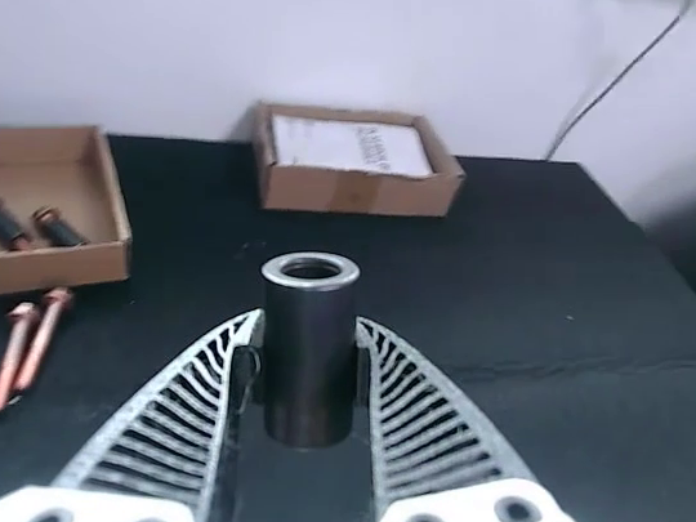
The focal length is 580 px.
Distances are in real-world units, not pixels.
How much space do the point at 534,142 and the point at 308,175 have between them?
0.286 metres

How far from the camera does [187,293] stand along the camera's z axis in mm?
447

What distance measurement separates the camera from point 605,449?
0.428 meters

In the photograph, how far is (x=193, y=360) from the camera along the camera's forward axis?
0.115m

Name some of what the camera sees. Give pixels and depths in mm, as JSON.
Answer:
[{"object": "upright sleeve", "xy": [309, 360], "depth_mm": 123}]

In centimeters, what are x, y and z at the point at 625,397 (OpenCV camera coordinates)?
(21.3, 10.4, 46.7)

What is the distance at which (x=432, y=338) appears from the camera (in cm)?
46.9

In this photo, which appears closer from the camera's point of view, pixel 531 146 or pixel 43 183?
pixel 43 183

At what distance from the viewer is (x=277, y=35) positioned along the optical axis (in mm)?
529

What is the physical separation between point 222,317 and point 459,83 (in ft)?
1.120

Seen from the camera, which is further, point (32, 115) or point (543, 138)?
point (543, 138)

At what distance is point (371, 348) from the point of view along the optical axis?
0.124 metres

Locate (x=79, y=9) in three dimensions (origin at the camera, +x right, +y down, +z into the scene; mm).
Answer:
(-227, -212, 480)

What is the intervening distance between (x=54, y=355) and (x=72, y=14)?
291 mm

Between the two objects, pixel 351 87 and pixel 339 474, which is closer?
pixel 339 474

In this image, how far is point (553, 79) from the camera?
60.6 cm

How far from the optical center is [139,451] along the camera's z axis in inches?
3.56
